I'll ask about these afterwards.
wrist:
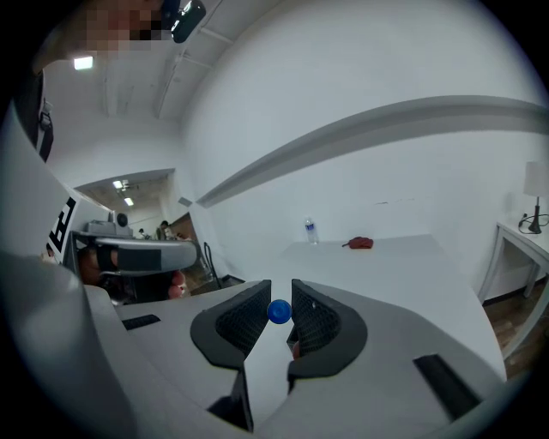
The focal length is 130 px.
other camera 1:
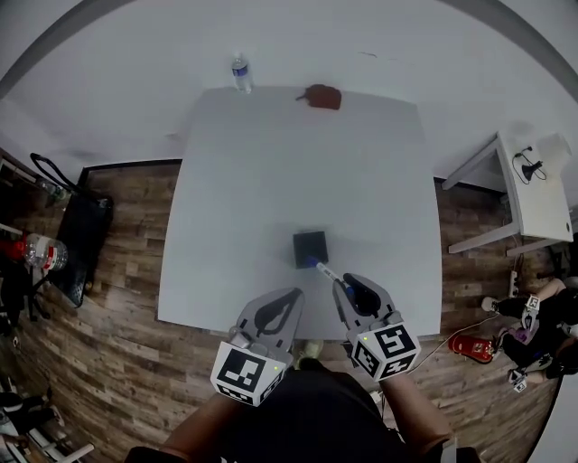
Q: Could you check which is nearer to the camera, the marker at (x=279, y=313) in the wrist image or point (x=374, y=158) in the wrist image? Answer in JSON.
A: {"estimate": "marker at (x=279, y=313) in the wrist image"}
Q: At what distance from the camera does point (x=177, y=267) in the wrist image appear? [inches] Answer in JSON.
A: {"estimate_in": 3.7}
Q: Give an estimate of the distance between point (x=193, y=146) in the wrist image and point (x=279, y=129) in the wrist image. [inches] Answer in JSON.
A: {"estimate_in": 54.4}
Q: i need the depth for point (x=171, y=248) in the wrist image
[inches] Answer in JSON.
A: {"estimate_in": 3.6}
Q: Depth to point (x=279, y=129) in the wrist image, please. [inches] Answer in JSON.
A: {"estimate_in": 26.8}
